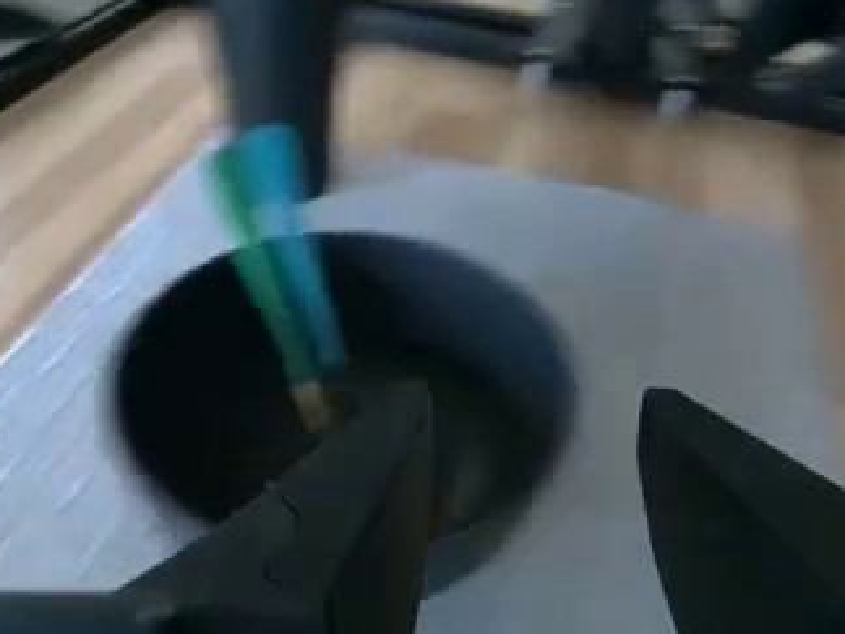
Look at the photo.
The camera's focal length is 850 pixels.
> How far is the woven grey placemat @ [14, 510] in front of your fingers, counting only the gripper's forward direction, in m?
0.161 m
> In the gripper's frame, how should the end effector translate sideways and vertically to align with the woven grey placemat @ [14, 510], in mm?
Left: 178 mm / down: 125 mm
